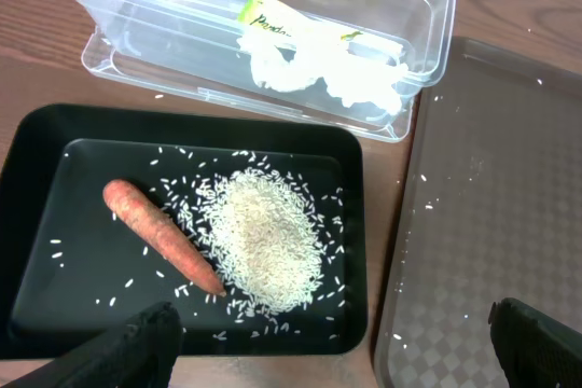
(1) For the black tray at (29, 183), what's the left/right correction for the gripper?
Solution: left by 23.8 cm
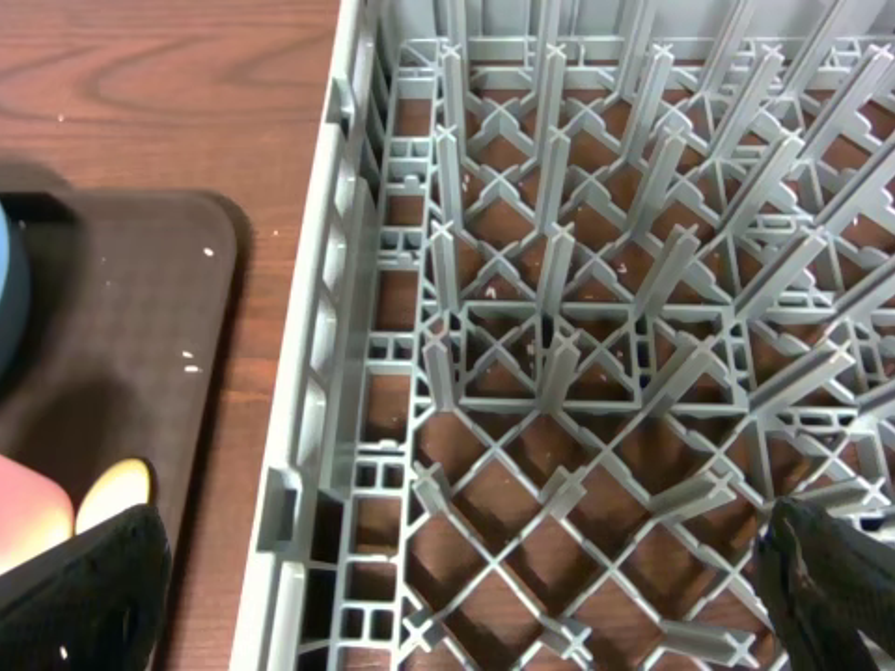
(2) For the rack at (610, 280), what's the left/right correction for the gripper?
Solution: right by 8.4 cm
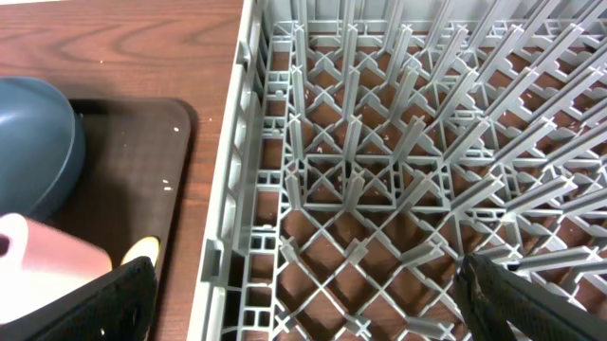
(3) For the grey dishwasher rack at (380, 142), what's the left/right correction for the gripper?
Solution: right by 8.4 cm
